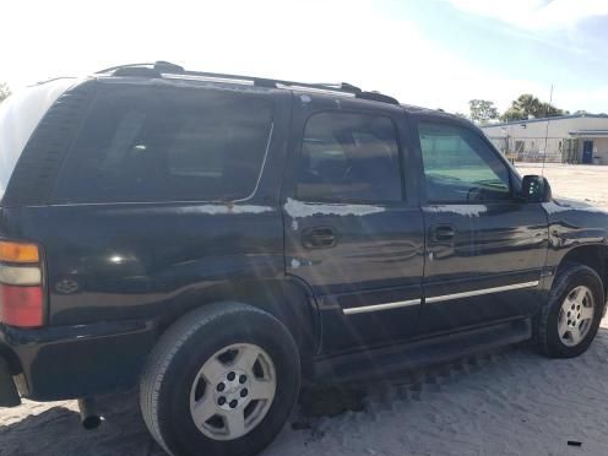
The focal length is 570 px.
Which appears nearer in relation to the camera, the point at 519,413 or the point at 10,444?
the point at 10,444

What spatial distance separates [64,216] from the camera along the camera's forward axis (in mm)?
2415

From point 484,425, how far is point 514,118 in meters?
77.8

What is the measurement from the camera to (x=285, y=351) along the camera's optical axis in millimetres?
2954

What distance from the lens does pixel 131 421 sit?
3.37 m

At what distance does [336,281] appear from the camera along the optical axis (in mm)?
3186

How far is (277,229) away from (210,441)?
1113mm

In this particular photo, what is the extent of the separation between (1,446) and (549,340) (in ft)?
12.7

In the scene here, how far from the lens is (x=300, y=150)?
316cm

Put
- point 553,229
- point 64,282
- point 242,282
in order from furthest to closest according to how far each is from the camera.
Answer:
point 553,229
point 242,282
point 64,282

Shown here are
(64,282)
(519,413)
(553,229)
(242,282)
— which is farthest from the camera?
(553,229)

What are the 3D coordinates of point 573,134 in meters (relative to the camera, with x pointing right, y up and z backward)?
(24.52, 8.54, -52.53)

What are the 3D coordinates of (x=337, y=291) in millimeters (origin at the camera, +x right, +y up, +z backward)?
(189, -356, -3204)

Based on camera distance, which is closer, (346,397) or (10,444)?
(10,444)

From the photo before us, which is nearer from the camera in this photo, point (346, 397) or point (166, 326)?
point (166, 326)

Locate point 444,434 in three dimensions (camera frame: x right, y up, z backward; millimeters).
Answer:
(821, -1209, -3329)

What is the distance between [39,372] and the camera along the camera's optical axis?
2.42 metres

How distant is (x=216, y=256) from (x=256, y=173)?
0.52m

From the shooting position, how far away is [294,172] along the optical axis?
3.10 metres

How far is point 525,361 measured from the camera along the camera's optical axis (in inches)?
180

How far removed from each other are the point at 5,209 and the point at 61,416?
1.61 meters

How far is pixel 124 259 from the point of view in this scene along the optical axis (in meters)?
2.52

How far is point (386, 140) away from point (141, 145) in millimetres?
1529
